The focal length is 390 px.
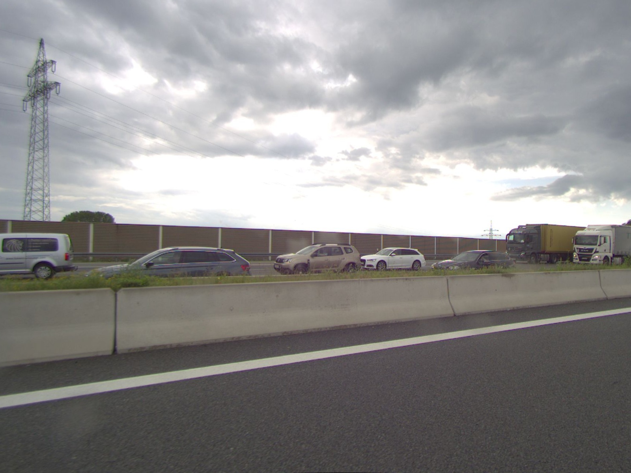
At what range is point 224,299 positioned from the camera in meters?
5.88

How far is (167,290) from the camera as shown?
5.55 metres

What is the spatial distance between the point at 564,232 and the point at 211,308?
45301mm

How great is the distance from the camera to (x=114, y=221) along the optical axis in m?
32.9

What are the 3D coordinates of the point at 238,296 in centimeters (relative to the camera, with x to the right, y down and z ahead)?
(-115, 87, 595)

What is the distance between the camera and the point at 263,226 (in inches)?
1530

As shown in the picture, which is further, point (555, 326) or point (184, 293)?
point (555, 326)

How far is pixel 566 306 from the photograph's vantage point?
341 inches

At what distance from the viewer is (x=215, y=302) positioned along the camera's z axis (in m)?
5.80

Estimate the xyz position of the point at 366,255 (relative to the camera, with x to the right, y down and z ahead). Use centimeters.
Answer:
(262, 92, 1949)

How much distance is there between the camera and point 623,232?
3767cm

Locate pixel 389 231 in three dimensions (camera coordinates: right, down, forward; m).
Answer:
(9.36, -0.56, 48.17)

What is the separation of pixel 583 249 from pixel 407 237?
64.4 feet

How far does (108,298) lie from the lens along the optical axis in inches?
205

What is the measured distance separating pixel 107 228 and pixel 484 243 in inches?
2007

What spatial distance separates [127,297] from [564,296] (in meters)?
9.86

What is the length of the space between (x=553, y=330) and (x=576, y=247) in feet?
126

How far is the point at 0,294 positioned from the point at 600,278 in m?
13.3

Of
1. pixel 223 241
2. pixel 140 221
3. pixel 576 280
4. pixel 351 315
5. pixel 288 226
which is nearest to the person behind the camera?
pixel 351 315

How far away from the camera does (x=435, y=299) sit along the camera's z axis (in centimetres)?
771

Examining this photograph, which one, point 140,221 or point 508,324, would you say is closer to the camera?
point 508,324

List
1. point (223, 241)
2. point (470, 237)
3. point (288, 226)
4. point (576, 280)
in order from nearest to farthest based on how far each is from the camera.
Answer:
point (576, 280), point (223, 241), point (288, 226), point (470, 237)

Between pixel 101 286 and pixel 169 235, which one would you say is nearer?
pixel 101 286
